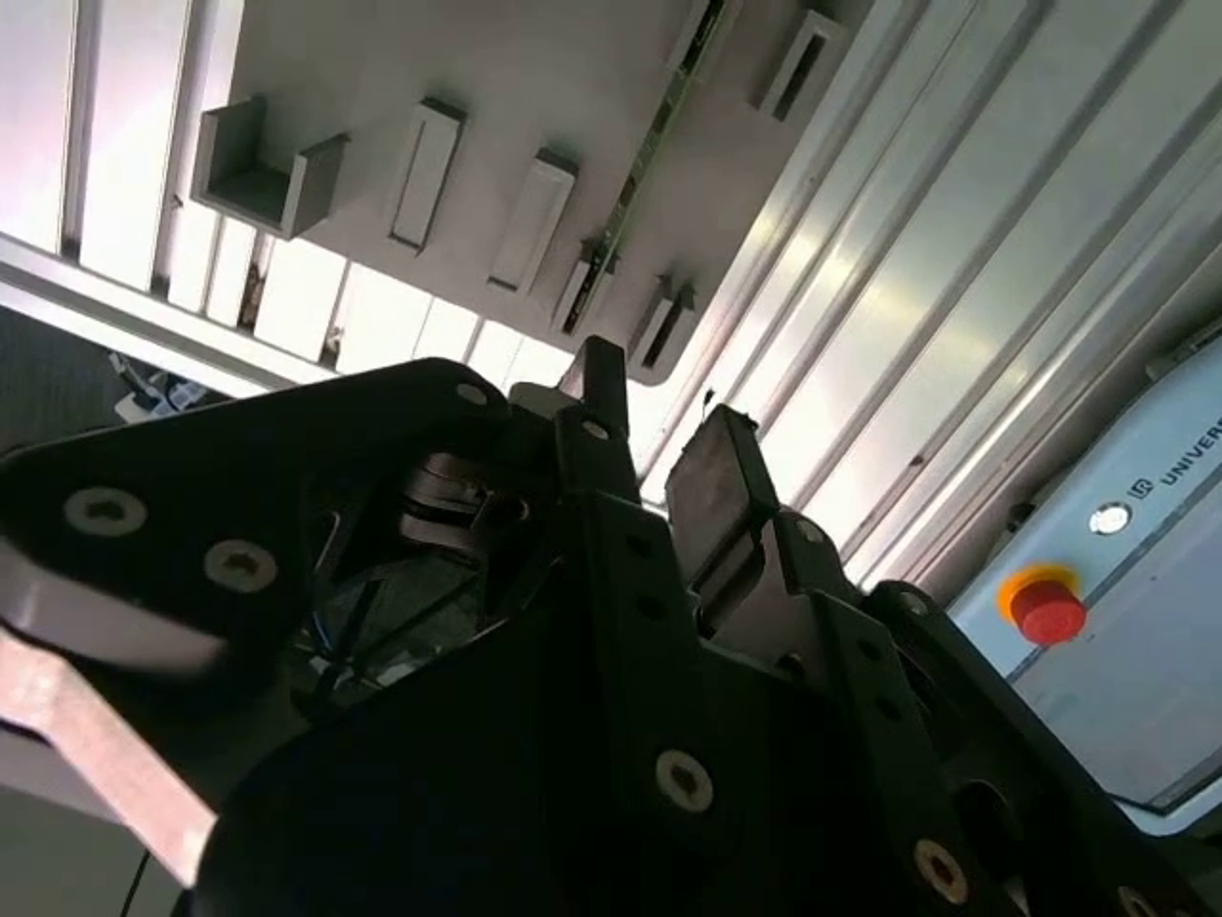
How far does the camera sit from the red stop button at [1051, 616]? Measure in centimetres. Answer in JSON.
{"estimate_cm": 34}

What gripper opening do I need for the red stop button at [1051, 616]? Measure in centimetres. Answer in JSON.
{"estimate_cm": 3}

